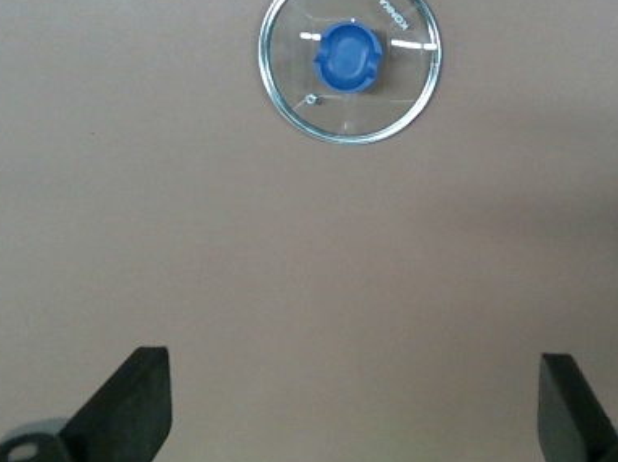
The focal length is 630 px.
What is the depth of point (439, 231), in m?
0.641
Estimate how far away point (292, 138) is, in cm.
61.8
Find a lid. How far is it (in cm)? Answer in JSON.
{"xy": [348, 52], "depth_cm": 53.3}
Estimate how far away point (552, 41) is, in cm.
60.6
